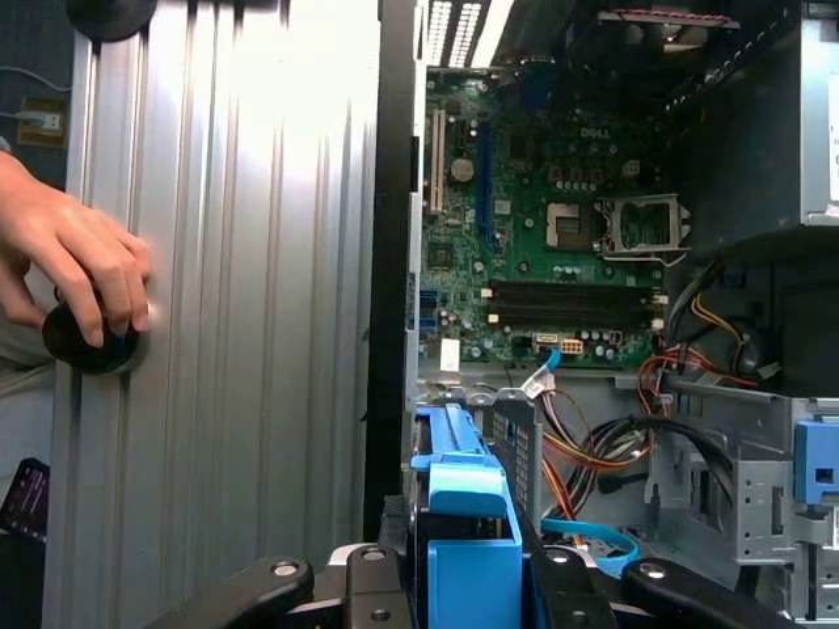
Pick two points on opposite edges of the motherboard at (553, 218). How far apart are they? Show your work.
Physical size ≈ 20.8 cm
Endpoints: (549, 349), (558, 108)
Size in pixels = √((558 − 549)² + (349 − 108)²) = 241 px
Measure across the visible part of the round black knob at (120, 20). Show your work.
Physical size ≈ 6.2 cm
Endpoints: (71, 20), (148, 20)
Size in pixels = 148 − 71 = 77 px
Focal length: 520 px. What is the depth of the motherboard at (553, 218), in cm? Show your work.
Distance = focal length × physical size ÷ size in pixels = 520 × 20.8 ÷ 241 = 44.9 cm
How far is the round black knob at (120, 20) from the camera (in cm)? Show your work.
Distance = focal length × physical size ÷ size in pixels = 520 × 6.2 ÷ 77 = 41.9 cm
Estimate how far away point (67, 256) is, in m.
0.376
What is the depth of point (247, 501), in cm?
44.1
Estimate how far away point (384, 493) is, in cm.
27.5
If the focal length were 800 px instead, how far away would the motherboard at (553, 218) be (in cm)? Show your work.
Distance = focal length × physical size ÷ size in pixels = 800 × 20.8 ÷ 241 = 69.0 cm
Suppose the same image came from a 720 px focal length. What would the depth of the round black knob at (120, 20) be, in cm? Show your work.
Distance = focal length × physical size ÷ size in pixels = 720 × 6.2 ÷ 77 = 58.0 cm
